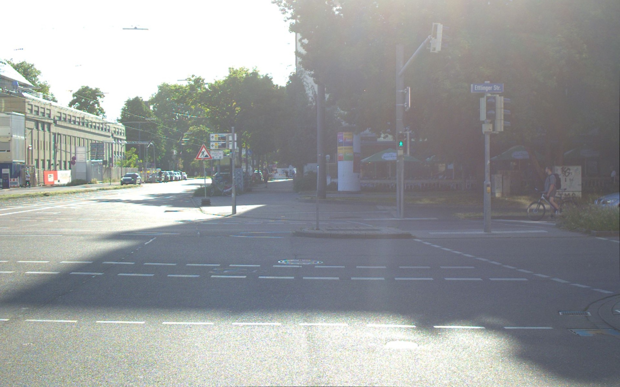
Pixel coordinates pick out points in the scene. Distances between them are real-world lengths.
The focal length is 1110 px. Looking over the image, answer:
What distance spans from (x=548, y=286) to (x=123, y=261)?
7.12 meters

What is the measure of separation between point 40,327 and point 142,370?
2.55 m

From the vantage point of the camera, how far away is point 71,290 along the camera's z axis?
1431cm

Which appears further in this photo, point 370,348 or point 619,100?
point 619,100

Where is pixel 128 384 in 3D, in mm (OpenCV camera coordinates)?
(-1317, 1424, 8133)

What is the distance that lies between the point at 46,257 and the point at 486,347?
10.9m

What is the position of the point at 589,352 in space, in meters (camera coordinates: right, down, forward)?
(2.57, 1.48, 10.10)

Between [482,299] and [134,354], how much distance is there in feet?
19.5

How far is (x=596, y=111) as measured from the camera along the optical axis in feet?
143

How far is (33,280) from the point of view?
50.7 feet

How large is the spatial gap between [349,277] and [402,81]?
29387 millimetres

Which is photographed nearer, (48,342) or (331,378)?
(331,378)

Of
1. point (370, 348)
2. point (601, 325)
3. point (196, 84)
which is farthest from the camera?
point (196, 84)

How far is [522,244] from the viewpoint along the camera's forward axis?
2270 cm

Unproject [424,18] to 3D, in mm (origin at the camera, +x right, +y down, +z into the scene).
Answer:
(4656, -6799, 44130)

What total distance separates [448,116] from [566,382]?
39.0 metres

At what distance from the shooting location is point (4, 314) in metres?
11.9

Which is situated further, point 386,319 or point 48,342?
point 386,319

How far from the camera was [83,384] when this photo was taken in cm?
822

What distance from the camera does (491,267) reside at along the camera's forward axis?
1831cm

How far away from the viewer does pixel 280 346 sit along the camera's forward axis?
397 inches

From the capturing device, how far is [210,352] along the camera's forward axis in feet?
31.8

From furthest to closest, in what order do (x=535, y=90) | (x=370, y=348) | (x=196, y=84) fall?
(x=196, y=84) > (x=535, y=90) > (x=370, y=348)
